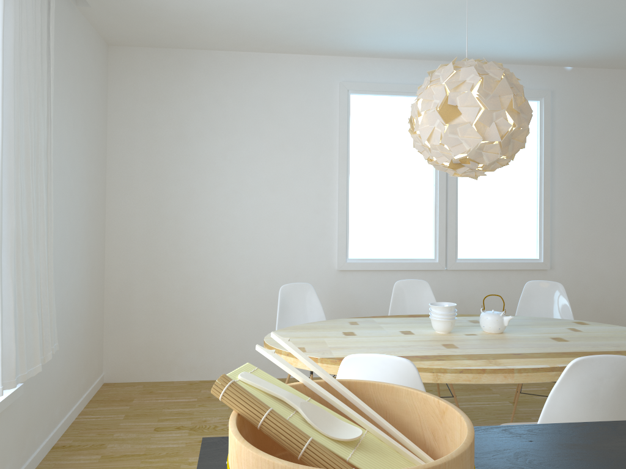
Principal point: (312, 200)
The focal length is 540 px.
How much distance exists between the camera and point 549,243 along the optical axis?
474 cm

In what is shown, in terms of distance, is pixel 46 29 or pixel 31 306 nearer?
pixel 31 306

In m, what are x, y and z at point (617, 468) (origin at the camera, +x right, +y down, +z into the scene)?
(0.55, 0.48, 0.98)

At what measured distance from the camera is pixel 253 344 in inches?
175

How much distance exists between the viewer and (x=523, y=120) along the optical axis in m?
2.69

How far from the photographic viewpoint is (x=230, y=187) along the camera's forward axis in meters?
4.45

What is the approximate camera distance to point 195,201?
174 inches

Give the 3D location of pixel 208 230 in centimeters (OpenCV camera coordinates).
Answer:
(-86, 25, 442)

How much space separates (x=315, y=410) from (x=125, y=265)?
12.3ft

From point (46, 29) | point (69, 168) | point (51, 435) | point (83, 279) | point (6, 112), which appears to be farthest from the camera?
point (83, 279)

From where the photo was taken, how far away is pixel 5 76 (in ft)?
7.76

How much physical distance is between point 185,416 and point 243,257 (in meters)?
1.31

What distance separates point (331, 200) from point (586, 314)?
8.26 ft

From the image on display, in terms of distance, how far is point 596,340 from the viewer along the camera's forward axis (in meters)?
2.88

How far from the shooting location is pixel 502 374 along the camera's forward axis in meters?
2.35

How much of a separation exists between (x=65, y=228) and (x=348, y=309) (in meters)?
2.31

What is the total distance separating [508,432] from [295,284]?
262cm

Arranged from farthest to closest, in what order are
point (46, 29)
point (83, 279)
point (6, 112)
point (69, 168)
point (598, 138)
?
point (598, 138) > point (83, 279) > point (69, 168) > point (46, 29) > point (6, 112)

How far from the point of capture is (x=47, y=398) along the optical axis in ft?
10.1

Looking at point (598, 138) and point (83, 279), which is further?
point (598, 138)

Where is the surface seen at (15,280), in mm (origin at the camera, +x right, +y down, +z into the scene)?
(-1324, 357, 2408)

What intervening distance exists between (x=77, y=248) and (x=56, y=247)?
42 centimetres

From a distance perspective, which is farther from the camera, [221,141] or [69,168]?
[221,141]
